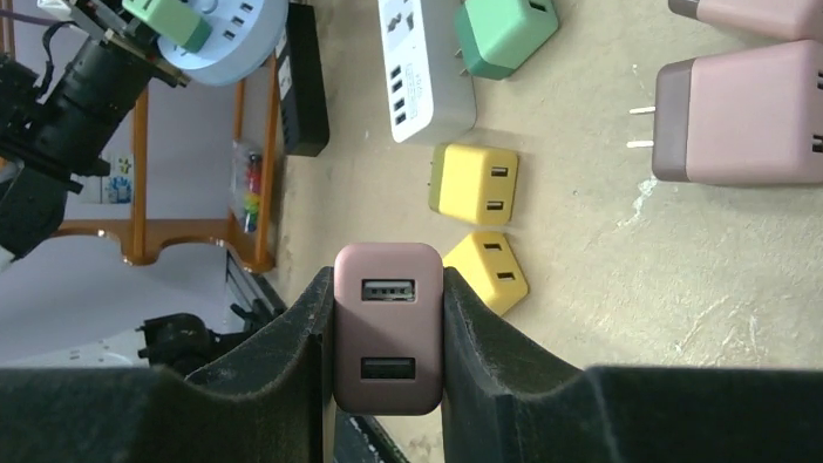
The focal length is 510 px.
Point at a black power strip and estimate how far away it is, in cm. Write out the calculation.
Position in the image: (298, 56)
Opposite edges: (295, 3), (308, 156)
Size in pixels = √((308 − 295)² + (156 − 3)²) = 154 px
Actual size ≈ 16.2 cm
Distance from the camera = focal length × actual size / size in pixels = 510 × 16.2 / 154 = 53.6 cm
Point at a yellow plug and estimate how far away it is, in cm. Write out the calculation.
Position in the image: (481, 256)
Opposite edges: (463, 239), (522, 298)
Size in pixels = √((522 − 463)² + (298 − 239)²) = 83 px
Actual size ≈ 4.4 cm
Distance from the camera = focal length × actual size / size in pixels = 510 × 4.4 / 83 = 27.0 cm
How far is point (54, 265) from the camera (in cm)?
75.1
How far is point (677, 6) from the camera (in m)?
0.170
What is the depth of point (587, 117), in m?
0.234
